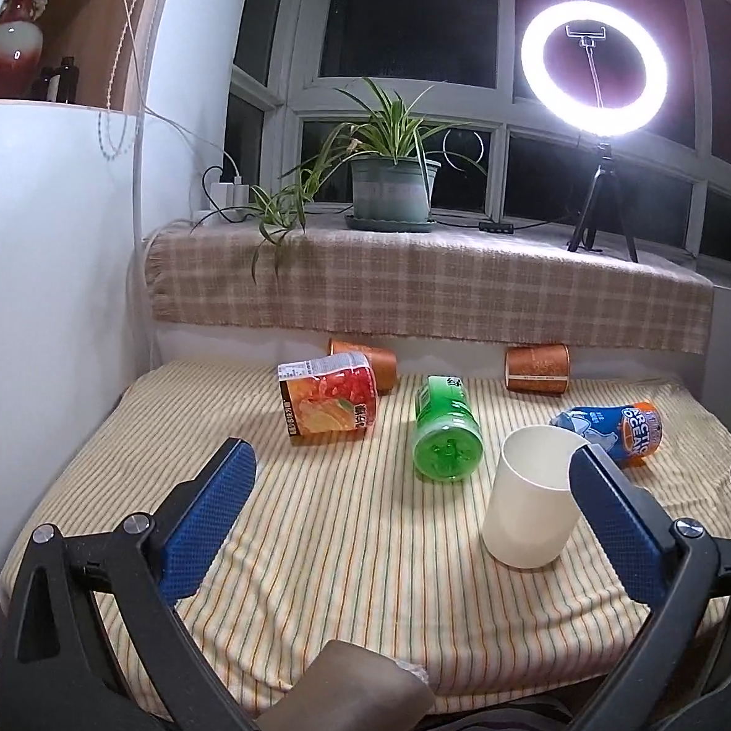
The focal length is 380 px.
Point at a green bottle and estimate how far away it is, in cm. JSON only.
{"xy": [446, 449], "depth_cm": 33.0}
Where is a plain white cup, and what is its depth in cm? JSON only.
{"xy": [532, 513], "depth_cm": 22.2}
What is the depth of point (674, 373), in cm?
56.3
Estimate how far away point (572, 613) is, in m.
0.198
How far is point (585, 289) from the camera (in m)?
0.503
